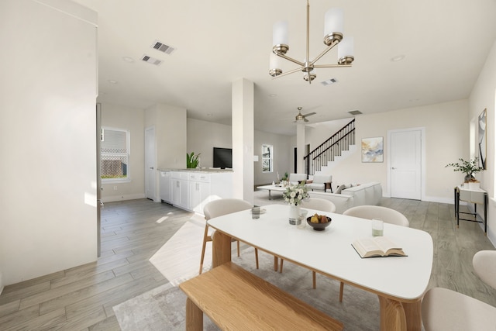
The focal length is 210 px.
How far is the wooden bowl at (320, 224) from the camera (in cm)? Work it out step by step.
Opposite edges: (306, 221), (331, 220)
Real size ~ 16.7 cm
Size in the image = sqrt((331 - 306)**2 + (221 - 220)**2) = 25 px
Depth = focal length * real size / size in the image = 210 * 16.7 / 25 = 140.3 cm
